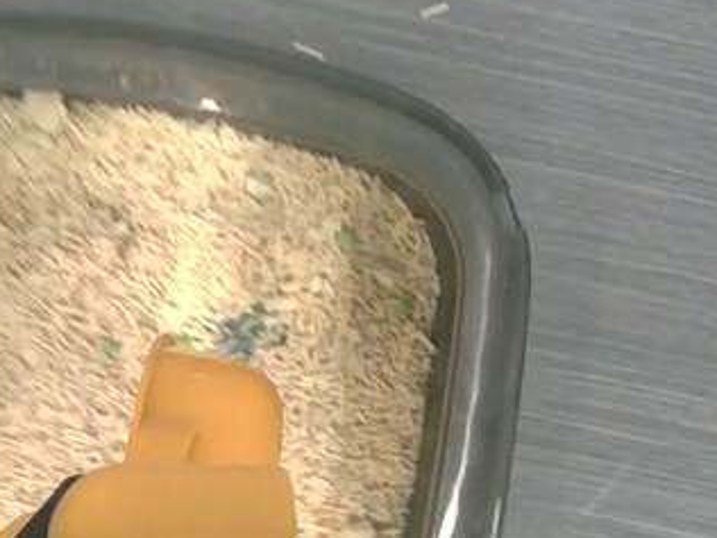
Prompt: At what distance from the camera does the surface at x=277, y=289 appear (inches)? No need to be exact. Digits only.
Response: 14

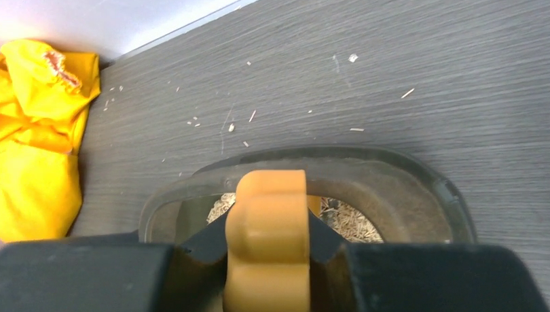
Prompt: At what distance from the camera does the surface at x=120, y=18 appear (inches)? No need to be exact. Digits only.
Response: 18

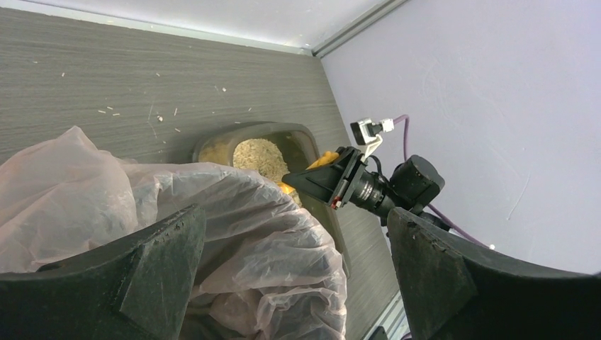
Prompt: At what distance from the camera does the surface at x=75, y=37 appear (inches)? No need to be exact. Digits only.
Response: 17

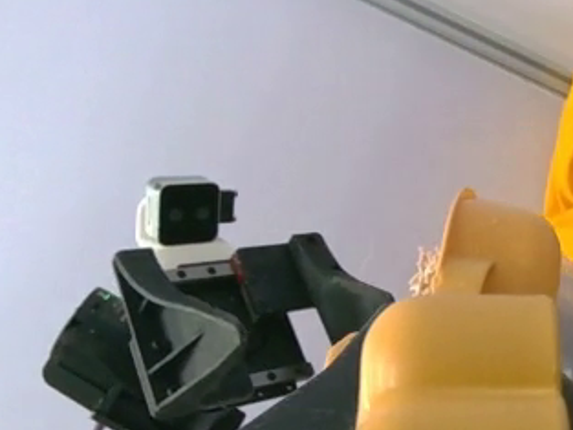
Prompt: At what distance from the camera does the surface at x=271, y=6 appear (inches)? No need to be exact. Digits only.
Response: 40

